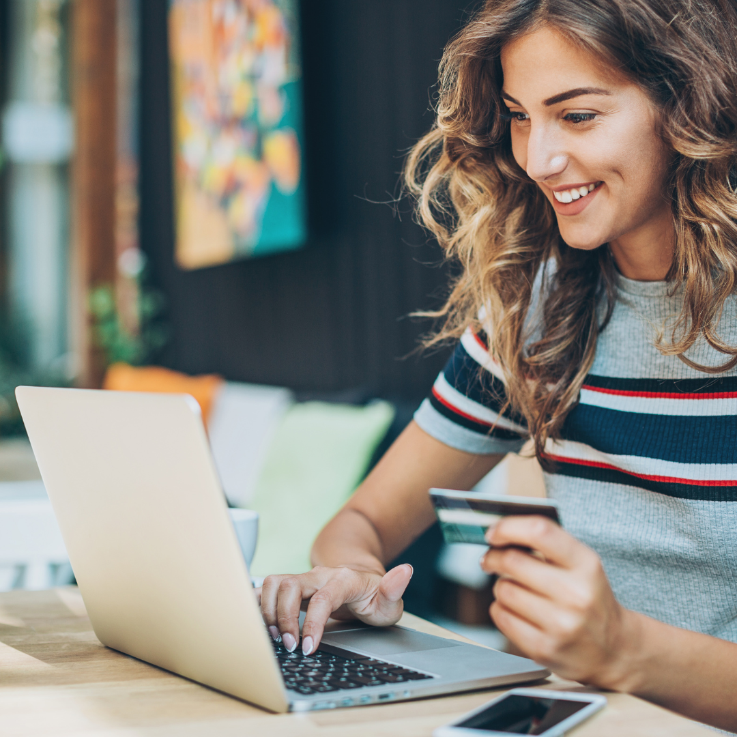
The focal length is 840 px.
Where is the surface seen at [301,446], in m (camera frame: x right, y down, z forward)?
(-0.18, 0.21, 2.27)

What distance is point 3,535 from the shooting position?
50.4 inches

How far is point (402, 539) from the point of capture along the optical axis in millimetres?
1189

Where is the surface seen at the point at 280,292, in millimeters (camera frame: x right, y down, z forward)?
(-335, -289, 3203)

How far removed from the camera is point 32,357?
5281mm

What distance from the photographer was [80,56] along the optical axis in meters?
4.93

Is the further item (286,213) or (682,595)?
(286,213)

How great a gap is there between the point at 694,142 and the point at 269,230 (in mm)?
2169

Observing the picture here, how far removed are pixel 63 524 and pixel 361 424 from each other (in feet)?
4.63

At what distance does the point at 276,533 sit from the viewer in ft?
6.97

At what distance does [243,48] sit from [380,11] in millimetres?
811

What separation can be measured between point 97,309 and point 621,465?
386 cm

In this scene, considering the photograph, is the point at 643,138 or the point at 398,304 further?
the point at 398,304

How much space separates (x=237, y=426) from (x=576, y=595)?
2.53 m

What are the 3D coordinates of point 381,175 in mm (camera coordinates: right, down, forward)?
(39, -568, 2486)

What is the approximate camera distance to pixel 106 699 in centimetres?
63

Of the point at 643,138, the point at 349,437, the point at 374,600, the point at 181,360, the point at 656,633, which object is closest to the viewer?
the point at 656,633

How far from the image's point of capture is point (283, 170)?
2852 mm

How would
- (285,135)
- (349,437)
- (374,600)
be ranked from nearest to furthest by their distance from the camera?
(374,600)
(349,437)
(285,135)

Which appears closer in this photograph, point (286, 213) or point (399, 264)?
point (399, 264)

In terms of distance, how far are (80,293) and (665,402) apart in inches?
167

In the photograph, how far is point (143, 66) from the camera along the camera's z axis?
468 cm

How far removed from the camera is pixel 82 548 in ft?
2.45
